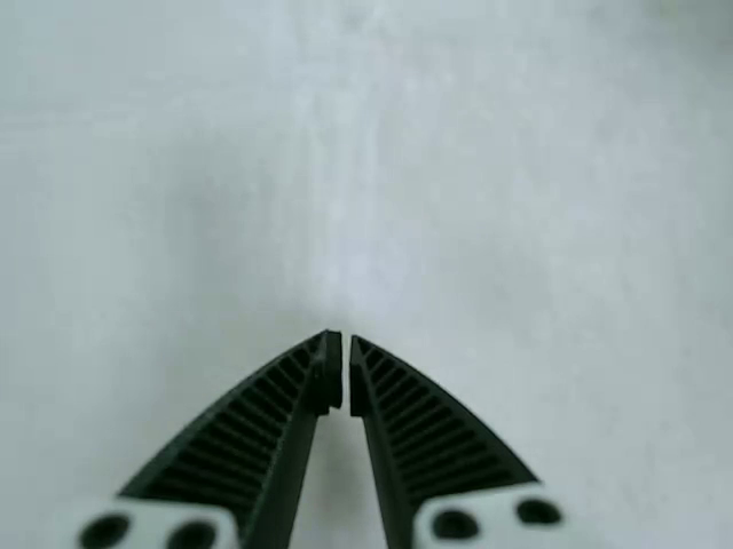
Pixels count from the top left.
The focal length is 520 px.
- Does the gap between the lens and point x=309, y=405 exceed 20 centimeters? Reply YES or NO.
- NO
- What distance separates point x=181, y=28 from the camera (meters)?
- 0.199 meters
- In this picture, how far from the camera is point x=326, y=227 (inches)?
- 6.4 inches
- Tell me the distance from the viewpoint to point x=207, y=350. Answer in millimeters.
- 168 millimeters
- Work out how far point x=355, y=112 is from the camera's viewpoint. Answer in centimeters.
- 16.8 centimeters
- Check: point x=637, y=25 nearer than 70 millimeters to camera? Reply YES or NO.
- NO
